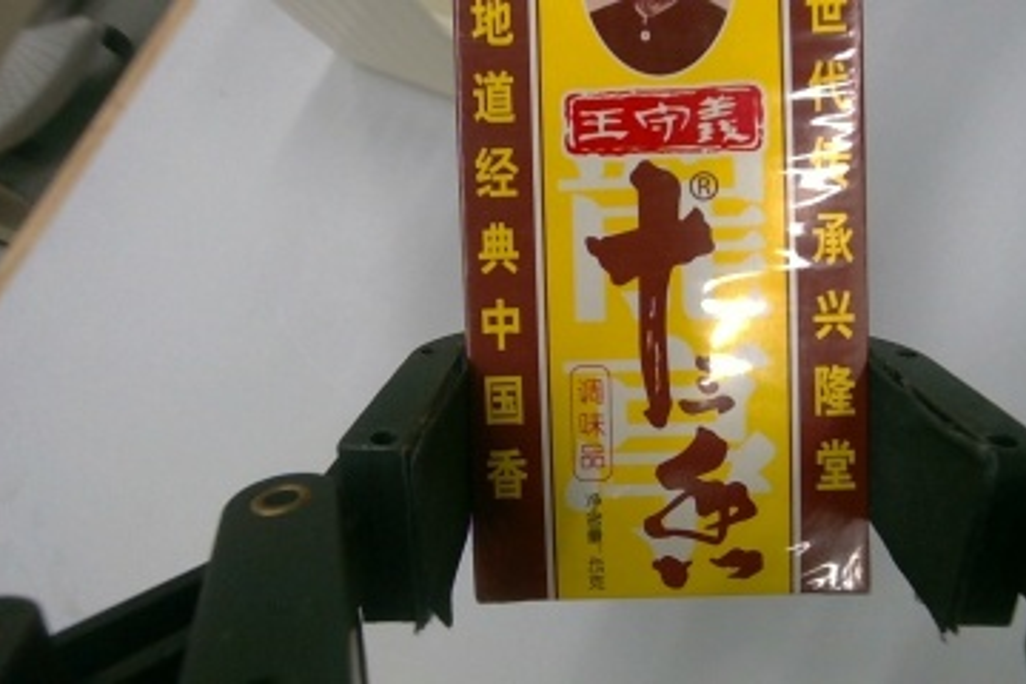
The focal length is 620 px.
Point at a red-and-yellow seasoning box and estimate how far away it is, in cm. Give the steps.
Pixel: (659, 118)
Edge pixels: (469, 301), (865, 293)
Size in pixels = √((865 − 469)² + (301 − 293)²) = 396 px
Real size ≈ 5.1 cm
Distance from the camera = focal length × real size ÷ size in pixels = 620 × 5.1 ÷ 396 = 8.0 cm
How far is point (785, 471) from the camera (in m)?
0.081
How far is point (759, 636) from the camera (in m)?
0.156
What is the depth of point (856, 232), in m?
0.079
